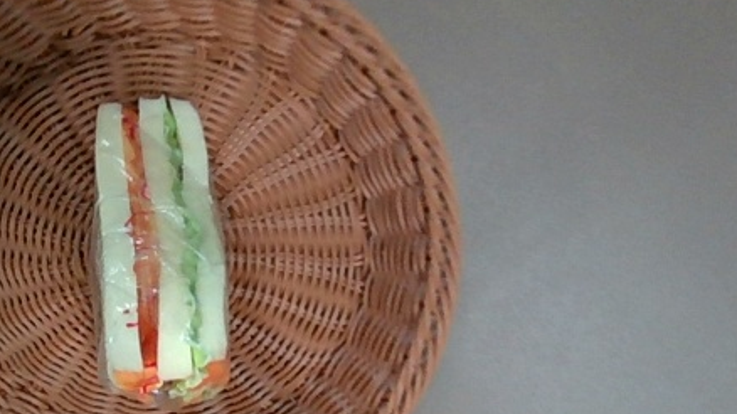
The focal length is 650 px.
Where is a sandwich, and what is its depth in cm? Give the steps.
Position in the image: (162, 249)
Edge pixels: (152, 98), (169, 408)
Apparent span = sqrt((169 - 152)**2 + (408 - 98)**2) = 310 px
Real span ~ 14.9 cm
Depth = focal length * real span / apparent span = 650 * 14.9 / 310 = 31.2 cm
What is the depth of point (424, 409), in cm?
37.0
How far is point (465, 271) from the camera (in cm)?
35.6
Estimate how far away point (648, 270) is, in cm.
35.6
